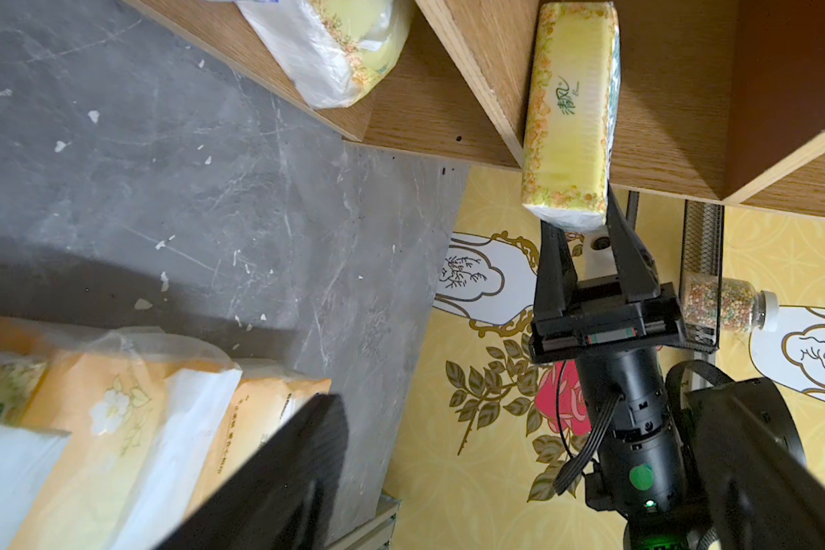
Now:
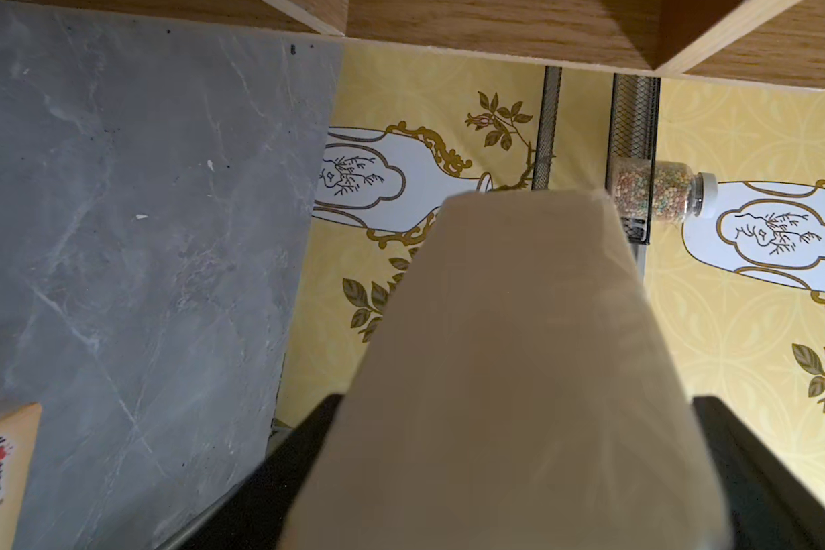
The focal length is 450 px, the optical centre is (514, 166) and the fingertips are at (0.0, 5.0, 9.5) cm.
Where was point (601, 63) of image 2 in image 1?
[687, 193]
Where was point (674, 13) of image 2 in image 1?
[731, 168]
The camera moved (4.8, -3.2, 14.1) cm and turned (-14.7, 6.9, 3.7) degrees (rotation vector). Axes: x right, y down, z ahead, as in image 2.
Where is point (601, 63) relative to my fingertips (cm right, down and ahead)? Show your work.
Same point in image 1: (687, 193)
Lens distortion: small
Without the rotation = (687, 193) rotated by (14.7, -6.9, -3.7) degrees = (628, 68)
Parallax in x = 628 - 601 = 27 px
Pixels from centre = 628 - 514 = 114 px
Depth = (focal length * move right - pixels from centre * move ahead) / parallax = (450 * 4.8 - 114 * 14.1) / 27 = (2160 - 1607.4) / 27 = 552.6 / 27 = 20.5 cm
Right of the camera ≈ 3.9 cm
Down from the camera ≈ -4.4 cm
From the fingertips = (right, down, depth) - fingertips = (3.9, -4.4, 20.5) - (0.0, 5.0, 9.5) = (3.9, -9.4, 11.0) cm
Would closing now pinch that exact spot? no
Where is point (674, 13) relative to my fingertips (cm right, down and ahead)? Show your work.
Same point in image 1: (731, 168)
Lens distortion: small, but non-square pixels can throw off triangulation
Estimated depth ≈ 17.7 cm
Right of the camera ≈ 6.3 cm
Down from the camera ≈ -5.7 cm
From the fingertips = (right, down, depth) - fingertips = (6.3, -5.7, 17.7) - (0.0, 5.0, 9.5) = (6.3, -10.7, 8.2) cm
Would closing now pinch that exact spot? no
